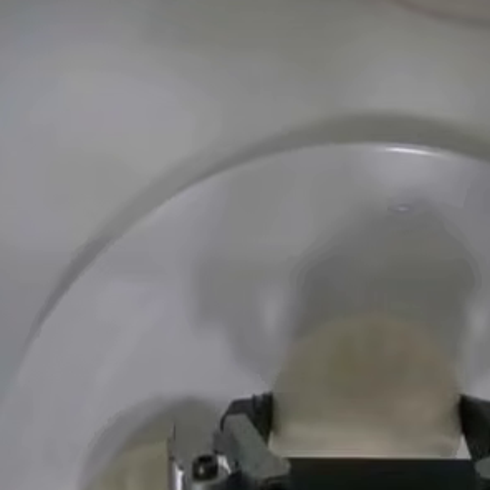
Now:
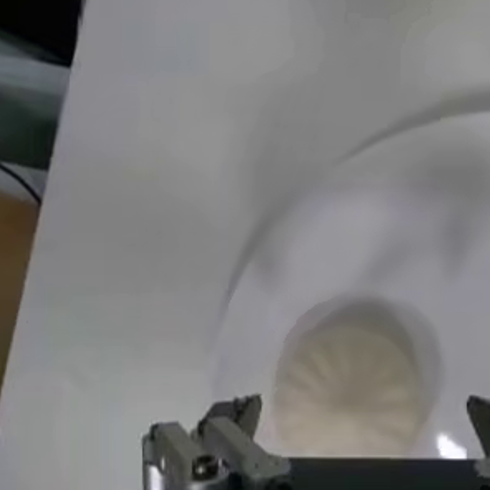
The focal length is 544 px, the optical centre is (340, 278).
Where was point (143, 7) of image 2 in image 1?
out of view
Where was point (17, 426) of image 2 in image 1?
out of view
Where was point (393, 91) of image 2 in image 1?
[183, 141]
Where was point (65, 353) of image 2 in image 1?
out of view
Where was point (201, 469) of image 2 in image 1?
on the gripper
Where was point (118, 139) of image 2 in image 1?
out of view
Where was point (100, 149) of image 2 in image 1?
out of view
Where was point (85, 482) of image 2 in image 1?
out of view
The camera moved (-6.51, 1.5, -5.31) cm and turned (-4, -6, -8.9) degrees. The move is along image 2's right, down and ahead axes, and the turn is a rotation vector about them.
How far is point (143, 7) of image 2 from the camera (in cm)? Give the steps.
Match in image 1: out of view, so can't triangulate
Estimated depth ≈ 32.1 cm
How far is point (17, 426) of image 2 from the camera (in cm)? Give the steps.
Match in image 1: out of view, so can't triangulate
Estimated depth ≈ 31.9 cm
